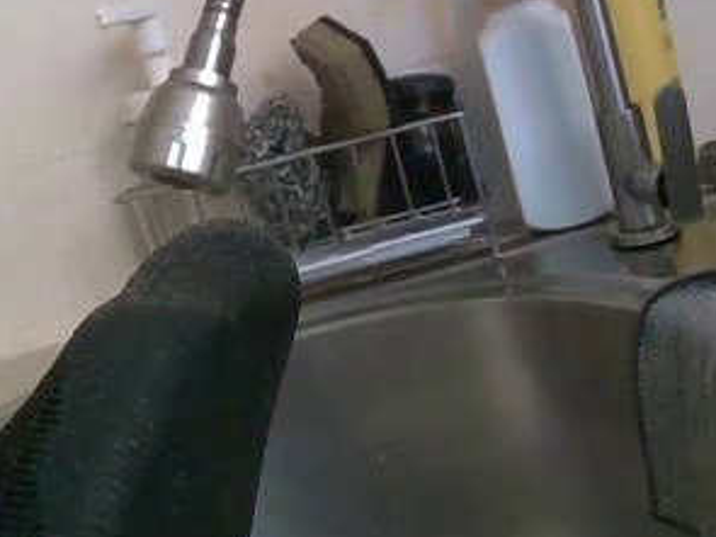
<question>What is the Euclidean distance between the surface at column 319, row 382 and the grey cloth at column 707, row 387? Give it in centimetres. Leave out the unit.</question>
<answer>24.8</answer>
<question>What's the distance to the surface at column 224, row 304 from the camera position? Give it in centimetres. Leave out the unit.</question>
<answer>8.3</answer>
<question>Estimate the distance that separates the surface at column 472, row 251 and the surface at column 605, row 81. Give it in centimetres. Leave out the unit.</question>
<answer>12.8</answer>
